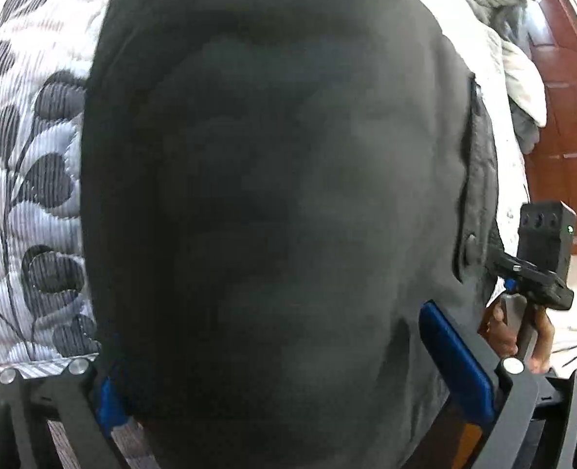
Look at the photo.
Operator: Depth order question: does the surface at [66, 220] come after the spot at [471, 239] going away from the camera? Reply YES or NO.
Robot: NO.
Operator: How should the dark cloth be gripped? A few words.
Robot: Pinch an edge gently, then lift.
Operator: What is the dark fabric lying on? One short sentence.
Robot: It is lying on a pale quilted cover with a dark grey pattern.
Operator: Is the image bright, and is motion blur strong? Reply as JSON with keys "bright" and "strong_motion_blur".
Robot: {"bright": true, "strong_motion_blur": false}
